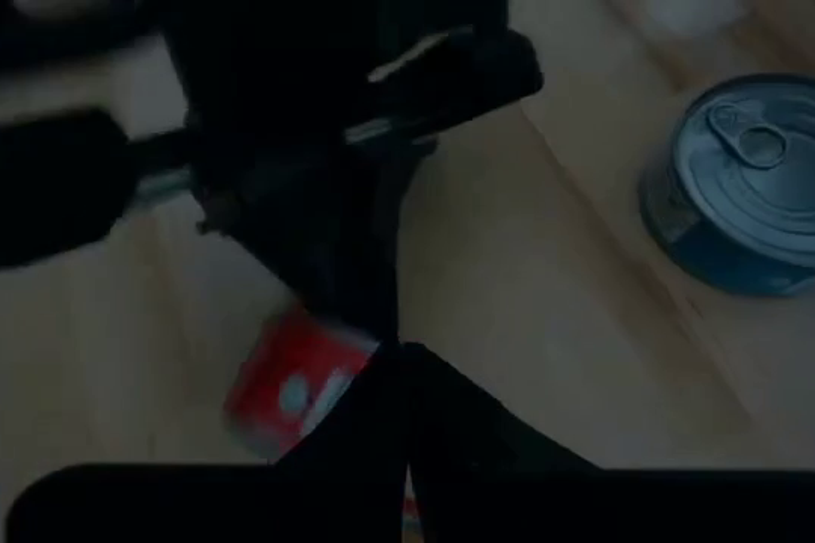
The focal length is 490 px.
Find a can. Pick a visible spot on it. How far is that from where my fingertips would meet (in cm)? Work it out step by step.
Where the fingertips would meet: pixel (402, 356), depth ≈ 10.9 cm
Can: pixel (738, 181), depth ≈ 18.5 cm
Ahead = object depth − fingertip depth = 18.5 − 10.9 = 7.6 cm
Right of the fingertips ≈ 13.7 cm
Down from the fingertips ≈ -5.4 cm
Distance = √(ahead² + right² + down²) = √(7.6² + 13.7² + (-5.4)²) = 16.6 cm
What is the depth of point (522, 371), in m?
0.19
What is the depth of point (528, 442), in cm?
6.2
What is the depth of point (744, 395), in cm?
18.3
